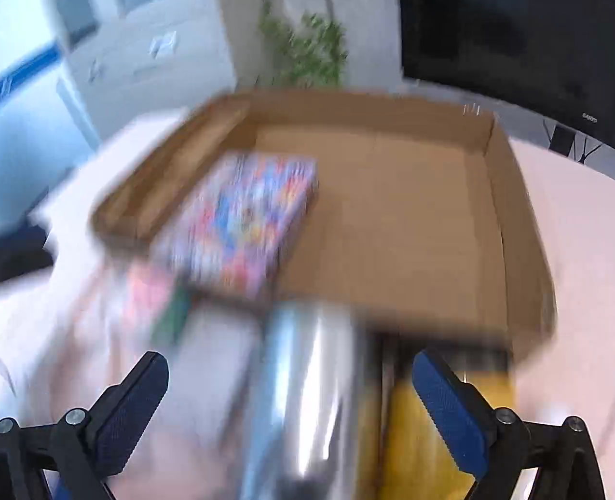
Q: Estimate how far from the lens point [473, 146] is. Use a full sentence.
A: Point [473, 146] has a depth from the camera of 403mm.
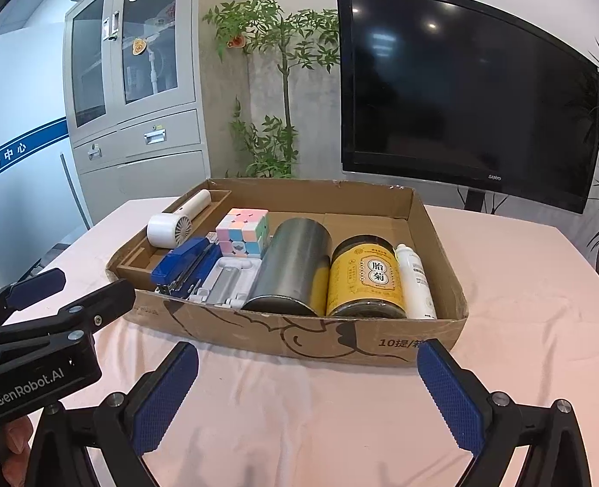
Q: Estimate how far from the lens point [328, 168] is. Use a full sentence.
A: Point [328, 168] has a depth from the camera of 1180mm.
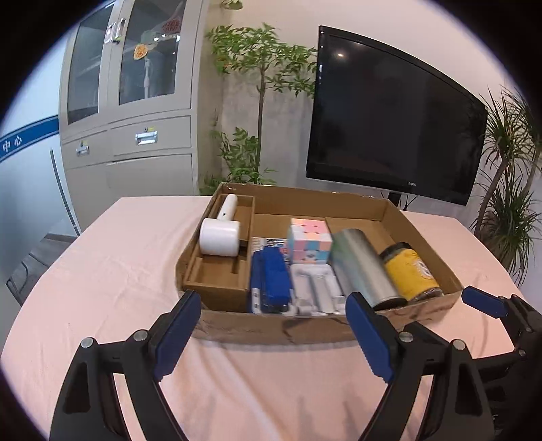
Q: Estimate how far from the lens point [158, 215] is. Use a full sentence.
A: Point [158, 215] has a depth from the camera of 486mm.
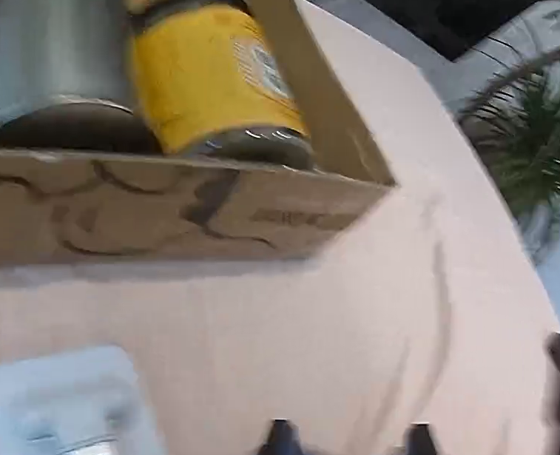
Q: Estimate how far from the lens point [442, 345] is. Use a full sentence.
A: Point [442, 345] has a depth from the camera of 336mm.
